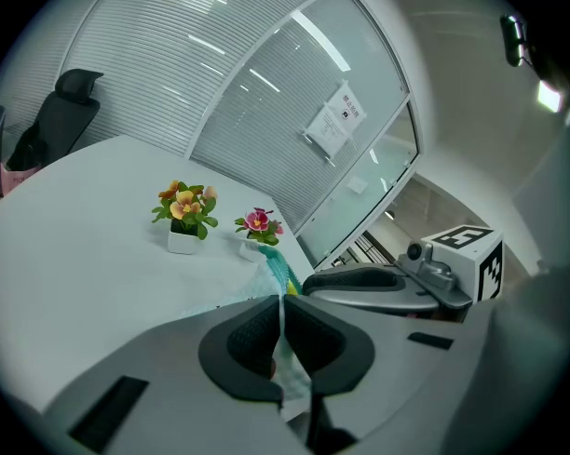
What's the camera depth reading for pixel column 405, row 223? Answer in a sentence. The camera is separated from pixel column 405, row 223 by 2.91 m.
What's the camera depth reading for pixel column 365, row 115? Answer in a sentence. The camera is separated from pixel column 365, row 115 by 0.83 m.
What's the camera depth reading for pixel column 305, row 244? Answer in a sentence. The camera is separated from pixel column 305, row 244 by 2.38 m.
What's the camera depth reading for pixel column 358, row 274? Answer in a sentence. The camera is separated from pixel column 358, row 274 by 0.14 m.
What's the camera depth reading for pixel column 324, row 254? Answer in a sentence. The camera is separated from pixel column 324, row 254 by 2.12 m.
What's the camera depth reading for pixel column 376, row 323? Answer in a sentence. The camera is separated from pixel column 376, row 323 by 0.05 m.
